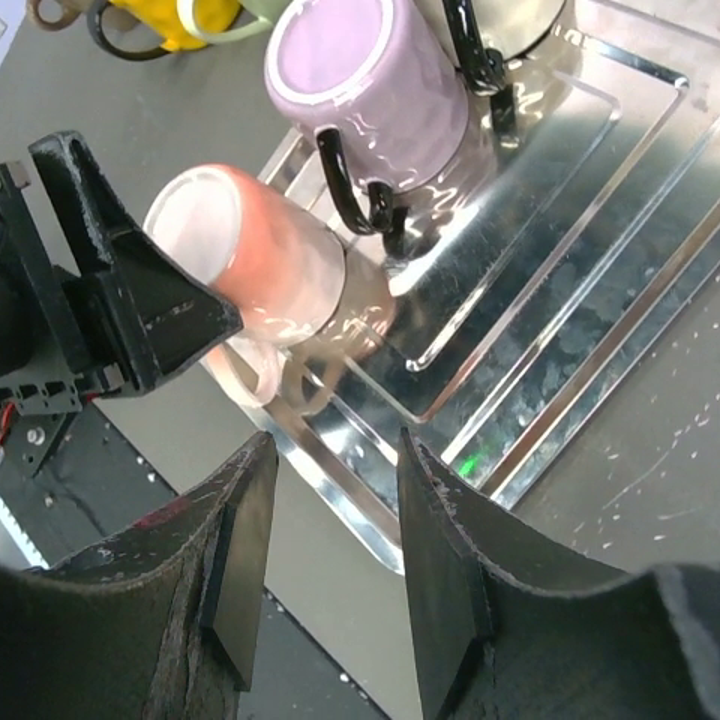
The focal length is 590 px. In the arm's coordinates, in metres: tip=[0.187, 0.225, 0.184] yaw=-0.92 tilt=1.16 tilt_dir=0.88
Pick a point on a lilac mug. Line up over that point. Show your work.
Lilac mug: at (359, 71)
Where the gripper would land: (497, 474)
Offset right in the image: about -0.031 m
Offset up in the image: about 0.180 m
Image right, in the arm's axes = (cos(yaw), sin(yaw)) = (cos(-0.92), sin(-0.92)) = (0.606, -0.796)
Image up, in the arm's axes = (-sin(yaw), cos(yaw)) = (0.796, 0.606)
Move = offset right * image right + offset up * image up = -0.031 * (0.606, -0.796) + 0.180 * (0.796, 0.606) = (0.124, 0.134) m
Goal = tip + move = (0.187, 0.225) + (0.124, 0.134) = (0.311, 0.359) m
Length of the move = sqrt(0.124^2 + 0.134^2) = 0.183 m
Already lined up (within 0.02 m)? 0.183 >= 0.02, so no
